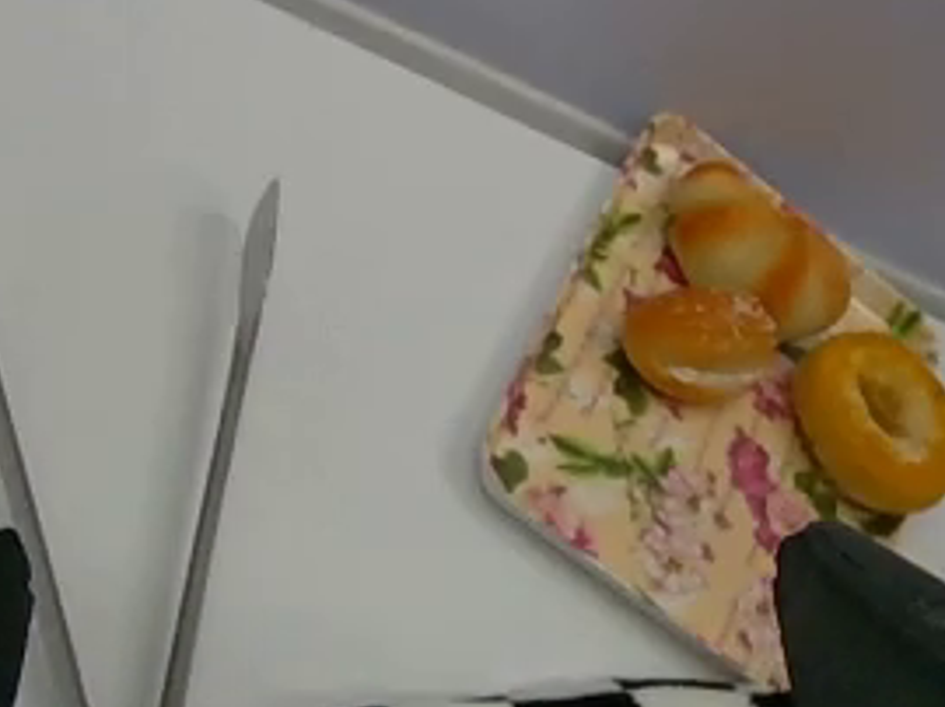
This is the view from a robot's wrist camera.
**The gripper's maximum opening is 2.7 centimetres. Is the golden bun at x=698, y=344 too wide to go between the fingers? (yes/no)**
Yes

**From the golden bun at x=698, y=344 to the floral tray at x=666, y=495: what is the 3D move in camera-relative left/right, up/down and forward/back?**
1.5 centimetres to the left, 6.8 centimetres down and 0.7 centimetres back

